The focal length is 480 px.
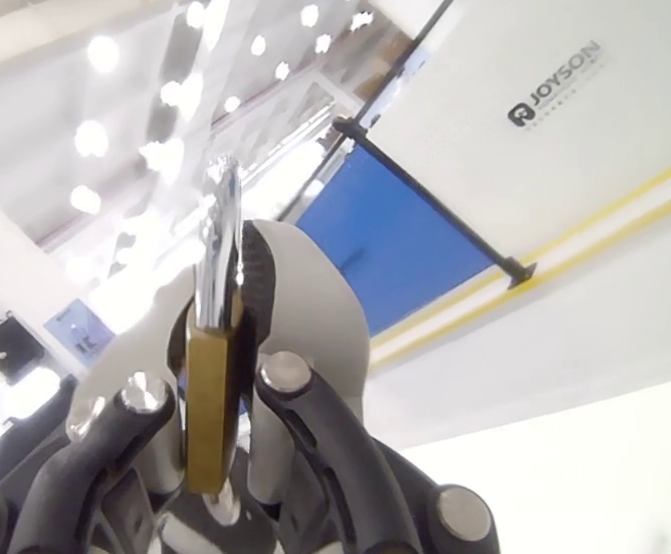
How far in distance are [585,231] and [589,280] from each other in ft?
1.055

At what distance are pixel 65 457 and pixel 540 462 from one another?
534 millimetres

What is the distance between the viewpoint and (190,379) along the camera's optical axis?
0.114 m

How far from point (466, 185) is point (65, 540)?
255.5cm

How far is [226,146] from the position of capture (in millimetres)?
7660

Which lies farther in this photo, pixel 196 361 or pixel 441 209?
pixel 441 209

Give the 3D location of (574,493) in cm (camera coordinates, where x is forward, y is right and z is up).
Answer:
(46.8, 20.6, -18.9)

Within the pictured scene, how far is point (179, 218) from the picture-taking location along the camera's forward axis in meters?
7.595

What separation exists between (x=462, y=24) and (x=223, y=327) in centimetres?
233.9

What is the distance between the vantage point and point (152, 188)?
7.003 metres

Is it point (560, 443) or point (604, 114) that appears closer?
point (560, 443)

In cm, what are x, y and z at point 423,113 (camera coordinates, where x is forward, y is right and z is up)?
(240.5, 40.2, 78.3)

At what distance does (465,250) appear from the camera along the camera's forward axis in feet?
8.861

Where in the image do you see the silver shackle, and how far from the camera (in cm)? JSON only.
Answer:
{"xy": [220, 241], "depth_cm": 12.1}

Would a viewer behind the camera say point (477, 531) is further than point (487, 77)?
No

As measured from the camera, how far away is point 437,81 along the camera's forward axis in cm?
228.8

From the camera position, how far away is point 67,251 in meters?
6.183

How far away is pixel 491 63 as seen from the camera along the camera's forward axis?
2.140 meters
